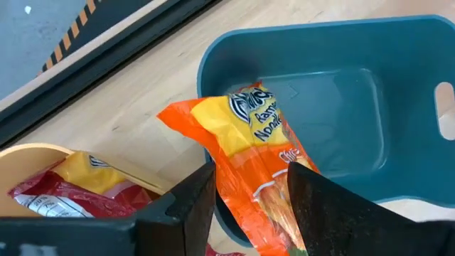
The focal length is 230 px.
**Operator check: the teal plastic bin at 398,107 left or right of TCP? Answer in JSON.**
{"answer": "right"}

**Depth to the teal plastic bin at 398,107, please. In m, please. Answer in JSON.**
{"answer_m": 0.231}

